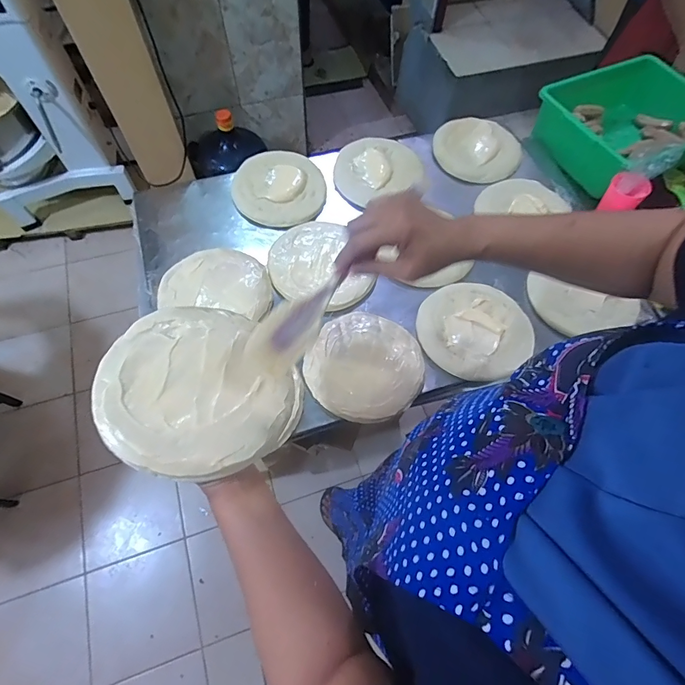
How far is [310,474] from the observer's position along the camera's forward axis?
135.8 cm

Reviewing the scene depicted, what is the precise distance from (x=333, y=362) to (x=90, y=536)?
121.7 centimetres

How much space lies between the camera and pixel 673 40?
1.23m

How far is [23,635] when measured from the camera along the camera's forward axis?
3.855ft

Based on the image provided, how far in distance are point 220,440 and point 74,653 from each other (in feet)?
4.34

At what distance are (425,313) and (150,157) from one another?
135.9 cm

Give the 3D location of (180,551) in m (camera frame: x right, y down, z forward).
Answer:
(-0.525, 0.677, 1.260)

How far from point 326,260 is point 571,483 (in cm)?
62.8

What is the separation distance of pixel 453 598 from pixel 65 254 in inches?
83.60

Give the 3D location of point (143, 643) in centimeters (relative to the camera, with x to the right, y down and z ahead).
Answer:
(-59.7, 90.2, 116.4)

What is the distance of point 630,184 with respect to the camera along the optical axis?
0.85 metres

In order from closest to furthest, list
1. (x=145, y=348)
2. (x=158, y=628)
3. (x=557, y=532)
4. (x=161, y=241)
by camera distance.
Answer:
(x=557, y=532) < (x=145, y=348) < (x=161, y=241) < (x=158, y=628)

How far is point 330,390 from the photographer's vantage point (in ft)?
2.12

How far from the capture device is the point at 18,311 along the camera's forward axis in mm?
1671

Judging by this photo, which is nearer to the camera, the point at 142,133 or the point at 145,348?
the point at 145,348

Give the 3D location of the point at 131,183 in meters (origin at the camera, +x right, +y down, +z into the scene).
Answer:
(-0.953, -0.717, 1.752)

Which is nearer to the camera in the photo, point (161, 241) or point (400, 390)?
point (400, 390)

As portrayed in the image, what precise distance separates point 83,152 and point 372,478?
71.36 inches

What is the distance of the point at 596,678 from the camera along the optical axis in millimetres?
133

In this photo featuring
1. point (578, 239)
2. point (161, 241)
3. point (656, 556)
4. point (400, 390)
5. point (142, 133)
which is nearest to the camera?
point (656, 556)

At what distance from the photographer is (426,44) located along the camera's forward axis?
5.751 ft

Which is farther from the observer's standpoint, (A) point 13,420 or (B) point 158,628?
(A) point 13,420

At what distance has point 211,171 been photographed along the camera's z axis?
5.068 ft
